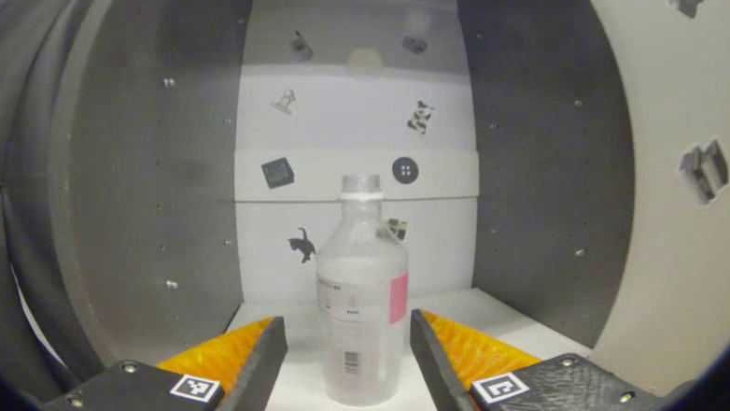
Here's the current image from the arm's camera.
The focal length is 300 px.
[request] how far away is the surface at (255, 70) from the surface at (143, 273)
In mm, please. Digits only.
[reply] 375
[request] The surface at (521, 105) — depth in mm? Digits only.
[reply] 334
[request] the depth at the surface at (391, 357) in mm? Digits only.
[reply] 195
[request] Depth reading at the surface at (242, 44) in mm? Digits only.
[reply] 366
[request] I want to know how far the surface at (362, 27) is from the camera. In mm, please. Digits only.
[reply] 412
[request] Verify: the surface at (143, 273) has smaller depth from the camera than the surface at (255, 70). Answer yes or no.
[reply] Yes
